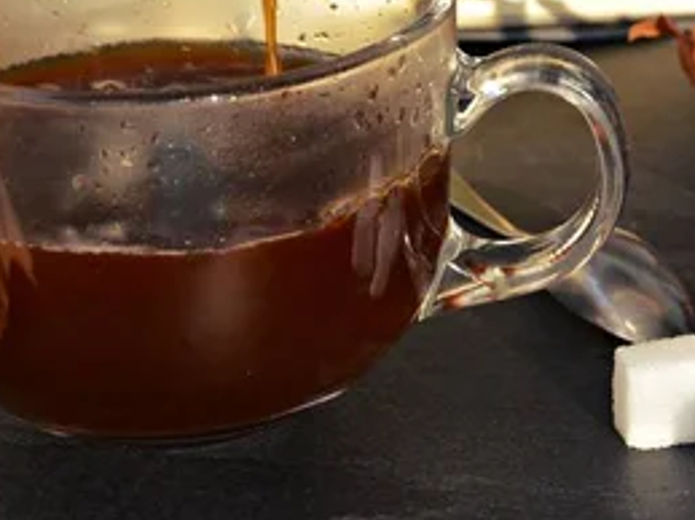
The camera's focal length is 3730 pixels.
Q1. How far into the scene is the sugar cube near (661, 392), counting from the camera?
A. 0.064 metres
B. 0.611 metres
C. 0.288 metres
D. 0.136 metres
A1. B.

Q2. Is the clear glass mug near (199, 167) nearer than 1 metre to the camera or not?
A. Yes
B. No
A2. A.

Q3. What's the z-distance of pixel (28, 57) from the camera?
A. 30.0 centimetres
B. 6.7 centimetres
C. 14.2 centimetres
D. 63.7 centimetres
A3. D.

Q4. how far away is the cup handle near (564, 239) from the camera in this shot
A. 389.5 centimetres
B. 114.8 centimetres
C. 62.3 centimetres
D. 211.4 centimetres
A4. C.

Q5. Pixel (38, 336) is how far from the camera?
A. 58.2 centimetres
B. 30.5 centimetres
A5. A.

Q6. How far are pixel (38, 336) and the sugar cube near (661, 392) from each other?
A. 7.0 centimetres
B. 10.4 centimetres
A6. B.

